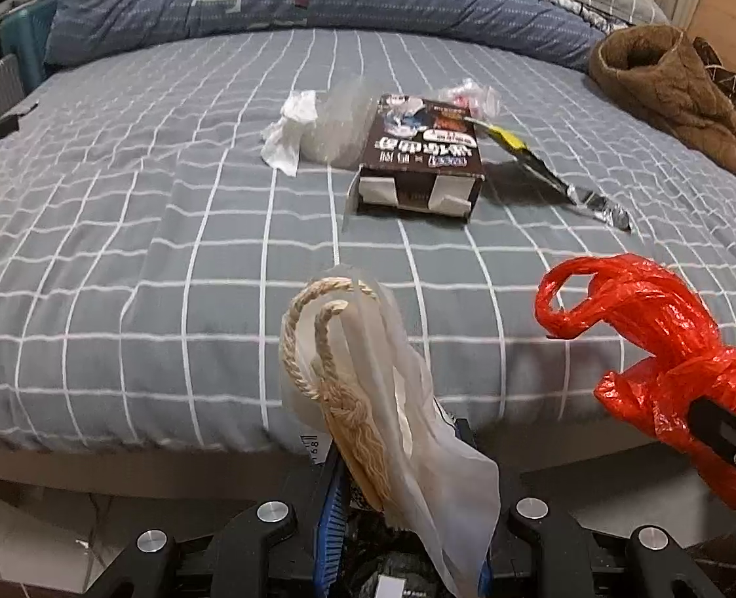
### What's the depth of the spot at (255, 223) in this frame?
282mm

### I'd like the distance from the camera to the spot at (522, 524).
67mm

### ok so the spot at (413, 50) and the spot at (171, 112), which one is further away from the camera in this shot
The spot at (413, 50)

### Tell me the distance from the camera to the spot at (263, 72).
563mm

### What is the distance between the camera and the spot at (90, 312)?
227mm

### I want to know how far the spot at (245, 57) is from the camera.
646mm

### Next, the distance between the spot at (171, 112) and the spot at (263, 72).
199mm

